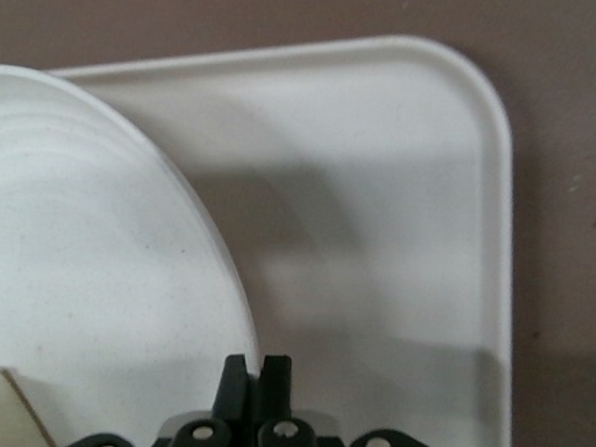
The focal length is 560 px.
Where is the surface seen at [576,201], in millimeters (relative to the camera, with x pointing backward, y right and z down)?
(-160, 79, -6)

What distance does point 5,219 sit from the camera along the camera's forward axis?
21.2 centimetres

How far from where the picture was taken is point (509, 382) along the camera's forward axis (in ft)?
0.549

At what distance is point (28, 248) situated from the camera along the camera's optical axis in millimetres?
212

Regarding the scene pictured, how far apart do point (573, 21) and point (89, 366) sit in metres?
0.200

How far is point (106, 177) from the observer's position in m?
0.192

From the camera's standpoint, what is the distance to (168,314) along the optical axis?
0.196m

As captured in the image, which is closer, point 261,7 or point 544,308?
point 544,308

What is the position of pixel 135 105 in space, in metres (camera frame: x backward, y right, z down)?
(-0.207, -0.061, -0.044)

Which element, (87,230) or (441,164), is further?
(87,230)

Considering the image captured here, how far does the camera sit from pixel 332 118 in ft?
0.589

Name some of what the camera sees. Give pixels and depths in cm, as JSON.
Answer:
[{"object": "tray floor", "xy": [409, 196], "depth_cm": 17.3}]

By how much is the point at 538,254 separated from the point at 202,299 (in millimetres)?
107

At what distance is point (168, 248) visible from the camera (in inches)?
7.51

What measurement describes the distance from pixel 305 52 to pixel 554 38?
7.5cm

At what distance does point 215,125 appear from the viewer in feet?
0.643

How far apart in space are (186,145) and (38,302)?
84mm

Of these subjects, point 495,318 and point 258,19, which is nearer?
point 495,318
